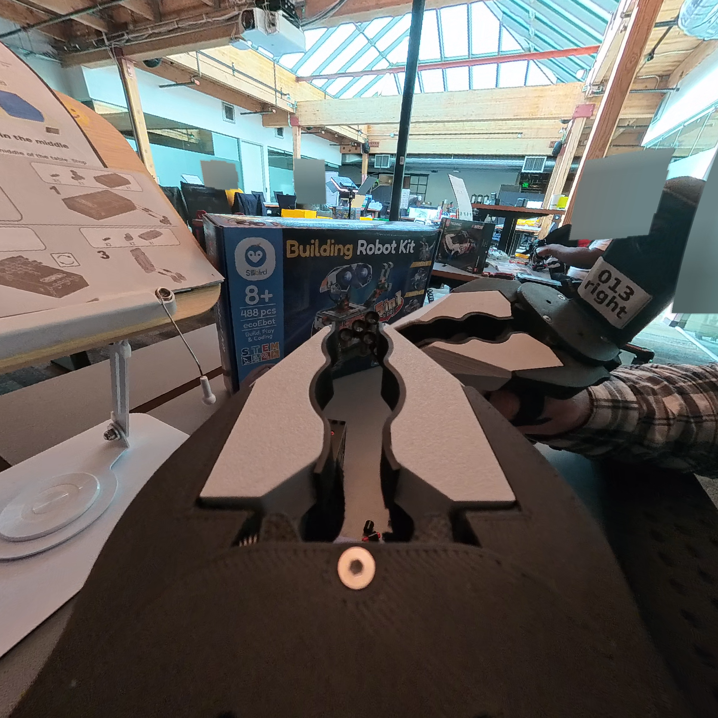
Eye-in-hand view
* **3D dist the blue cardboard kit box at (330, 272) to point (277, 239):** 0.078 m
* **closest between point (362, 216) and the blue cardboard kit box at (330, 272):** the blue cardboard kit box at (330, 272)
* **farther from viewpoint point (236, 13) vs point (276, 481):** point (236, 13)
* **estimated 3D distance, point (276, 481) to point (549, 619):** 0.052 m
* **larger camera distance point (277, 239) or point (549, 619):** point (277, 239)
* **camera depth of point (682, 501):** 0.290 m
